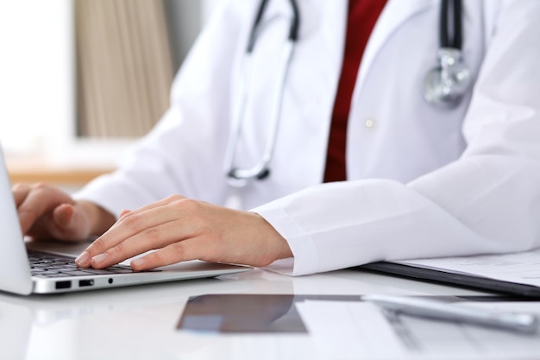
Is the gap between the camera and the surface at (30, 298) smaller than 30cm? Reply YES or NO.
NO
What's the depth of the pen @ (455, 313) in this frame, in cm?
Roughly 74.8cm from the viewpoint.
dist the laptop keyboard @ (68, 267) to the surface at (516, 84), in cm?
Around 53.8cm, point to point.
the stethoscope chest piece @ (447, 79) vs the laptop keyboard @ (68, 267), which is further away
Looks like the stethoscope chest piece.
